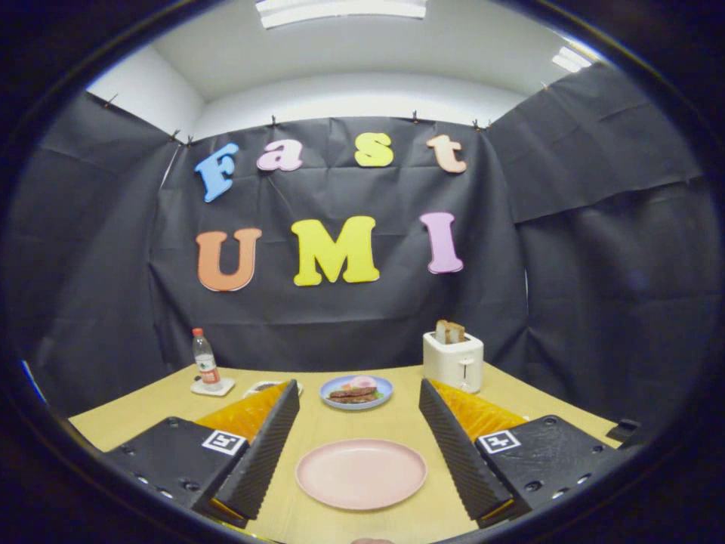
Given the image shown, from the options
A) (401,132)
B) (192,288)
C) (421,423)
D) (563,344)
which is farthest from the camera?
(401,132)

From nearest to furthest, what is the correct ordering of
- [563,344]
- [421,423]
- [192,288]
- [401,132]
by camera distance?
[421,423], [563,344], [192,288], [401,132]

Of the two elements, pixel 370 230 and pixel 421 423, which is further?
pixel 370 230

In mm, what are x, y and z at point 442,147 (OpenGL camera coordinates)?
(435, 782, -1112)

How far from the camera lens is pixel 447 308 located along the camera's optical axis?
1.038m

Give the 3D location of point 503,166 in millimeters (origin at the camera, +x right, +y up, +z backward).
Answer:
(783, 683, -1069)

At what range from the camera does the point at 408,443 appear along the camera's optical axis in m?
0.350

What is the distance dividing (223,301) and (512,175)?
1.595 metres

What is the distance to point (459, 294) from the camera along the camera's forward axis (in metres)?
1.049

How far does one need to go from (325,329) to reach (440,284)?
54.3 centimetres

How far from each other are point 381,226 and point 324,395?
790 millimetres

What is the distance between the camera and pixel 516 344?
1.004 m

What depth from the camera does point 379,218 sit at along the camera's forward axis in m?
1.044

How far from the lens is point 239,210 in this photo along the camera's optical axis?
986 mm

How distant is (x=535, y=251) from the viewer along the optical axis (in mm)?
954

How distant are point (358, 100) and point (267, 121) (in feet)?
1.835

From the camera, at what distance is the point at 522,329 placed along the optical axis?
3.310 feet

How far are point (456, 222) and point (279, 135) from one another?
1.038 metres

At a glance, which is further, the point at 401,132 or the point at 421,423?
the point at 401,132

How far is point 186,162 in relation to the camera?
963mm

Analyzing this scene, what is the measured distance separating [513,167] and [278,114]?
4.455 feet

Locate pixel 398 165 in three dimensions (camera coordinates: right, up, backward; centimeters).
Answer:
(17.4, 60.4, -108.2)

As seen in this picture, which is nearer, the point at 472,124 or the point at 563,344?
the point at 563,344
